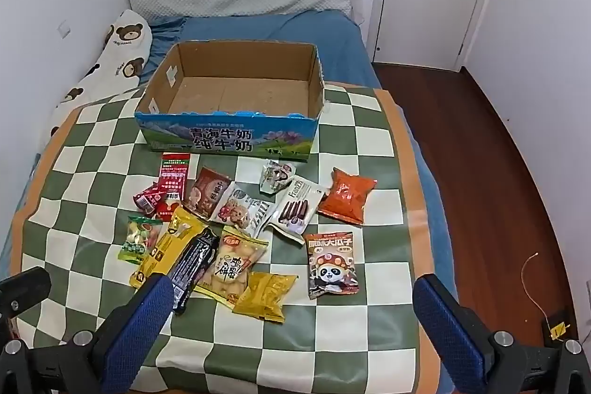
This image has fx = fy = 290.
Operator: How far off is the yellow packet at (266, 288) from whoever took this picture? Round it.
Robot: 0.42 m
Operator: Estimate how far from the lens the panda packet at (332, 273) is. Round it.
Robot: 0.45 m
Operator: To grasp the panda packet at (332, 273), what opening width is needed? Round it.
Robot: 0.07 m
